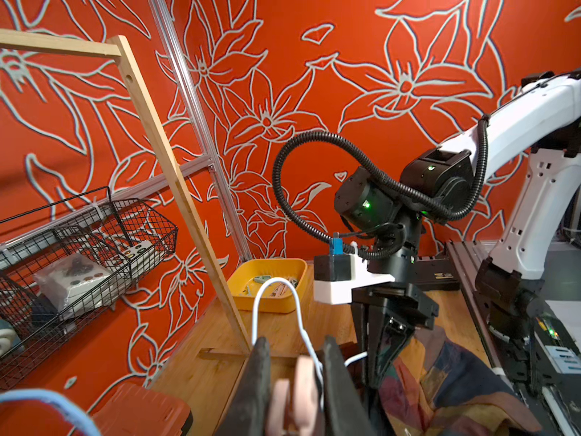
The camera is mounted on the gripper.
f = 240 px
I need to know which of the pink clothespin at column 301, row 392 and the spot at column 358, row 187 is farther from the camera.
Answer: the spot at column 358, row 187
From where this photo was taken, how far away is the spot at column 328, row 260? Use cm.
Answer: 24 centimetres
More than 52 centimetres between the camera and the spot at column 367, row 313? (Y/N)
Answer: N
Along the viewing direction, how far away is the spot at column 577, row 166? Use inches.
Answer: 13 inches
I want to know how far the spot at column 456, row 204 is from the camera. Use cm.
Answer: 28 centimetres
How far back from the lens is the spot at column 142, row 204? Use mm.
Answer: 635 millimetres
